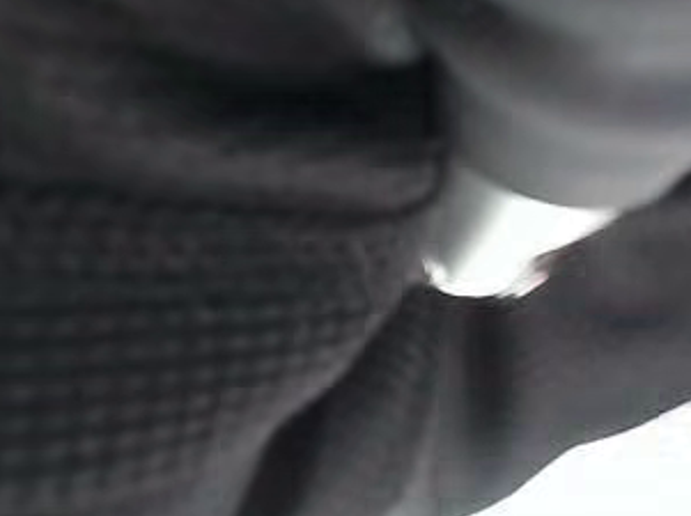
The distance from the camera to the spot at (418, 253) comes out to 8.4 centimeters.
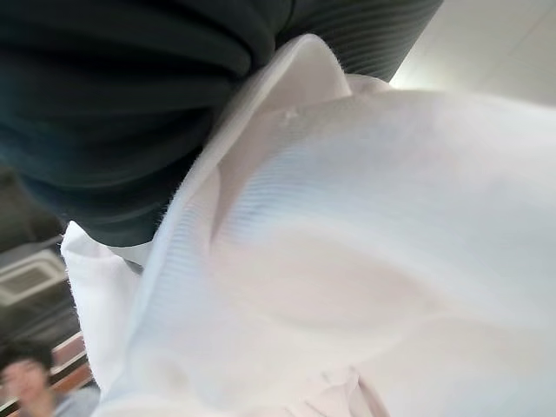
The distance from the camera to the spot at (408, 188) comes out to 6.6 centimeters.
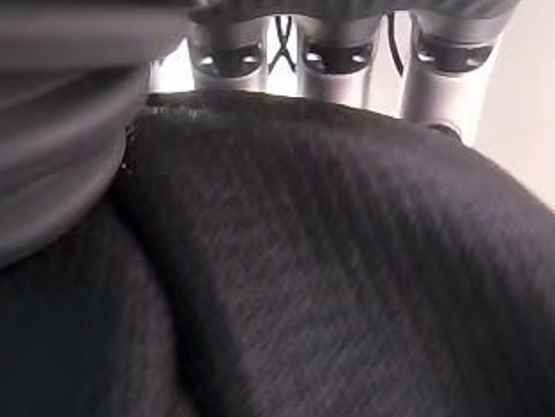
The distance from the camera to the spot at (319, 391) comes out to 6.7 centimeters.
